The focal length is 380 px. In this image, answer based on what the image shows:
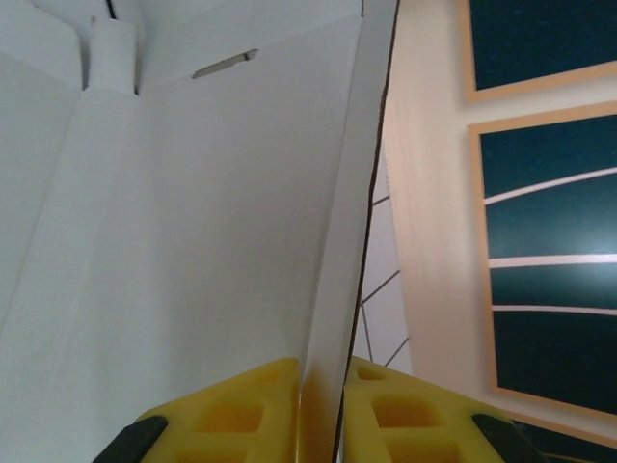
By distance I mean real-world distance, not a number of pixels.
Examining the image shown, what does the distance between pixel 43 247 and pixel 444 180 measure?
38.2 centimetres

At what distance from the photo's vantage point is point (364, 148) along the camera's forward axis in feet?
0.296

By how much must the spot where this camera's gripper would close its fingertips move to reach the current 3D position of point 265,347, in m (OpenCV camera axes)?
(-0.015, -0.001, 0.020)

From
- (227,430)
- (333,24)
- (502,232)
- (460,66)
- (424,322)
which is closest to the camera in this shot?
(227,430)

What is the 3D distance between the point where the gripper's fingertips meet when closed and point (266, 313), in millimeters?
30

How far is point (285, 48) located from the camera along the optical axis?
0.141 metres

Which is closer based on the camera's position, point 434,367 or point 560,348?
point 560,348

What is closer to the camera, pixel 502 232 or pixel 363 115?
pixel 363 115

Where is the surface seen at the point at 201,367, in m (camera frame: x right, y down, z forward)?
(-0.036, 0.044, 0.128)

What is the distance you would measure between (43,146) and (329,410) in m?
0.189

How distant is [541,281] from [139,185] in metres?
0.402

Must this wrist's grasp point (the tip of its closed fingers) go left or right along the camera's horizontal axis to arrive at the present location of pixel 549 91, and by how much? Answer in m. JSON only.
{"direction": "right", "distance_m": 0.220}

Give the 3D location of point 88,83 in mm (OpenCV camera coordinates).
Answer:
(-116, -80, 198)

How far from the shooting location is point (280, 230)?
121 millimetres

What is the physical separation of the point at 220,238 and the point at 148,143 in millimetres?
78

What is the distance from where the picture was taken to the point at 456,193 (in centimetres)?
42.7

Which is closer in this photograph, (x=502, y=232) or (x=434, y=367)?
(x=502, y=232)

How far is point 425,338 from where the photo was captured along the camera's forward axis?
508 millimetres

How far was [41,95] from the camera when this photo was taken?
18.4 centimetres

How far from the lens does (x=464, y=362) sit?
1.589 ft

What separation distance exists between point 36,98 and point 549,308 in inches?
18.56

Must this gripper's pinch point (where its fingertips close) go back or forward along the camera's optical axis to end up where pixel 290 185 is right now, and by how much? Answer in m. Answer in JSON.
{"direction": "forward", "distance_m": 0.030}

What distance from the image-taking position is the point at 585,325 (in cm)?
38.9

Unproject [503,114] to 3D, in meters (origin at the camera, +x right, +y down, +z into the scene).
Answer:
(0.194, -0.120, 0.375)

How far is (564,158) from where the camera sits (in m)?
0.357

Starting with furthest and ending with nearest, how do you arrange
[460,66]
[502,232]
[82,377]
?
[502,232] > [460,66] > [82,377]

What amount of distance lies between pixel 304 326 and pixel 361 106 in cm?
6.0
